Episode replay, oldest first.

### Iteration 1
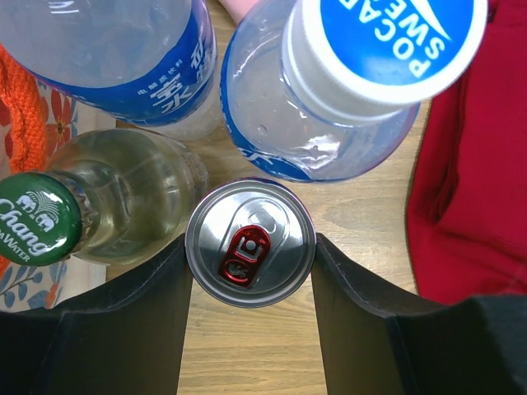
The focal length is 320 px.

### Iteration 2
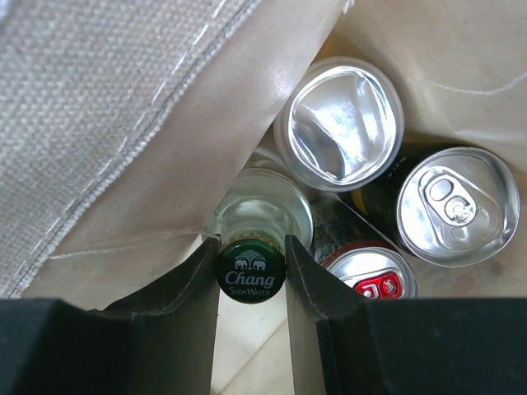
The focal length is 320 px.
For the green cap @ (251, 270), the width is 0.026 metres.
